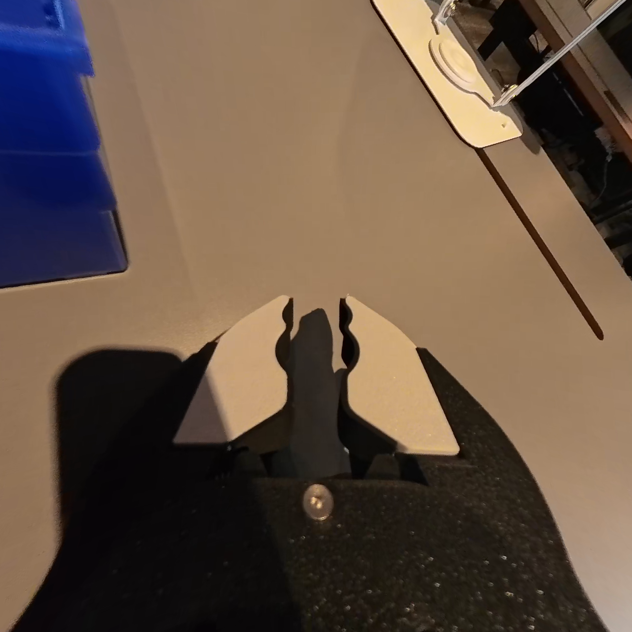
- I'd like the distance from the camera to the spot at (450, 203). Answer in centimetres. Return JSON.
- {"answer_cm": 25.7}
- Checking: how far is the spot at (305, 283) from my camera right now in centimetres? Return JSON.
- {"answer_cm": 16.9}
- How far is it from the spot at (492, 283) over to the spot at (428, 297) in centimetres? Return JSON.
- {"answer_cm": 8.7}
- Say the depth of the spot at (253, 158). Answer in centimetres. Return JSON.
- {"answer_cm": 18.0}
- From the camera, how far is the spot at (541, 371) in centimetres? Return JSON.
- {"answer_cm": 23.8}
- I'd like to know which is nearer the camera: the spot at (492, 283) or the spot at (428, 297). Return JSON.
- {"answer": "spot at (428, 297)"}
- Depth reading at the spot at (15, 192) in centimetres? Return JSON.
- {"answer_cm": 7.2}
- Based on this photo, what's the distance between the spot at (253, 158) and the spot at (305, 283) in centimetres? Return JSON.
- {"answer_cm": 9.4}
